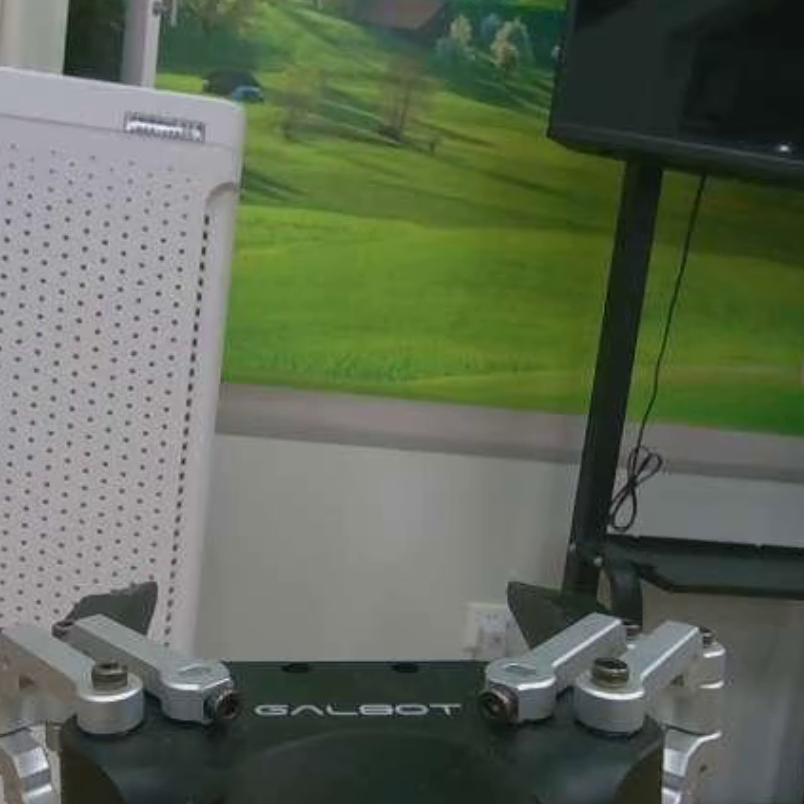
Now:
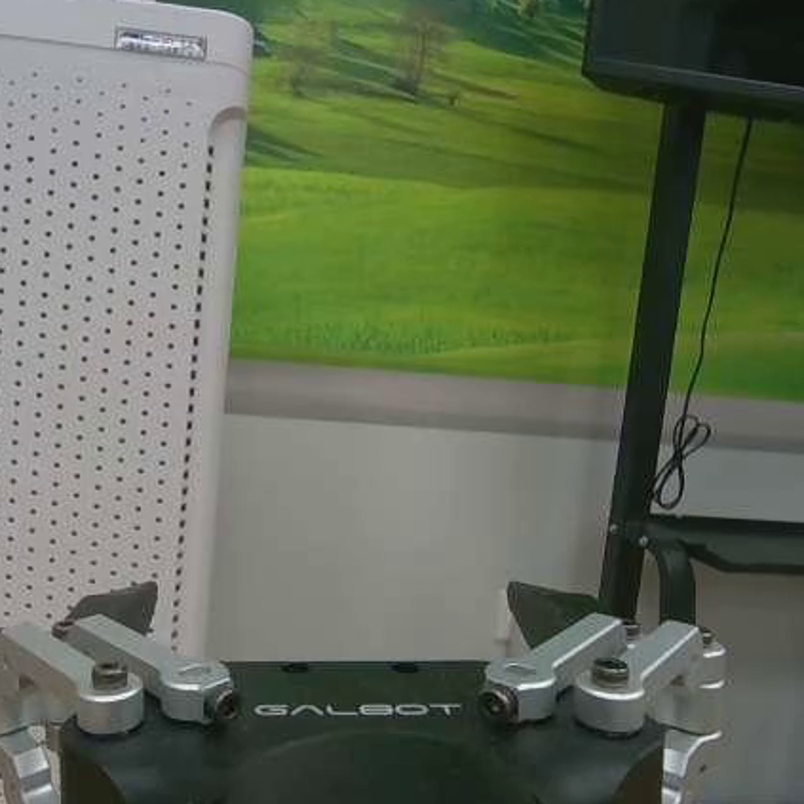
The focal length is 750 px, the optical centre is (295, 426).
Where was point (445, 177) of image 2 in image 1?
[425, 217]
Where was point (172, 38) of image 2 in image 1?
[174, 123]
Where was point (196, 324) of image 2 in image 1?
[191, 371]
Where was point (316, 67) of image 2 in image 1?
[306, 113]
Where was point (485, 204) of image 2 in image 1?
[461, 243]
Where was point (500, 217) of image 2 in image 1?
[475, 255]
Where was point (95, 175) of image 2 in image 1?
[104, 240]
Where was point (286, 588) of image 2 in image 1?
[268, 596]
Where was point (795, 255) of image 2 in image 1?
[748, 295]
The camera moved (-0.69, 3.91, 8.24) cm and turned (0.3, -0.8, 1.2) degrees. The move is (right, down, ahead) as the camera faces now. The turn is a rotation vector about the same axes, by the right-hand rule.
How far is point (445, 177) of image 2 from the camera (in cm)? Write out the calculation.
In image 1: (425, 217)
Lens distortion: small
Corrected for the turn = (425, 217) rotated by (-0.3, 0.8, -1.2) degrees = (431, 218)
Disparity in y = 218 - 177 = 41 px
Pixels from centre = 218 - 426 = -208 px
Depth = (focal length * move down - pixels from centre * move ahead) / disparity = (750 * 3.91 - (-208) * 8.24) / 41 = (2932.5 - (-1713.92)) / 41 = 4646.42 / 41 = 113.3 cm
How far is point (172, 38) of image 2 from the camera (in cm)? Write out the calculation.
In image 1: (174, 123)
Lens distortion: small
Corrected for the turn = (174, 123) rotated by (-0.3, 0.8, -1.2) degrees = (179, 131)
Disparity in y = 131 - 38 = 93 px
Pixels from centre = 131 - 426 = -295 px
Depth = (focal length * move down - pixels from centre * move ahead) / disparity = (750 * 3.91 - (-295) * 8.24) / 93 = (2932.5 - (-2430.8)) / 93 = 5363.3 / 93 = 57.7 cm
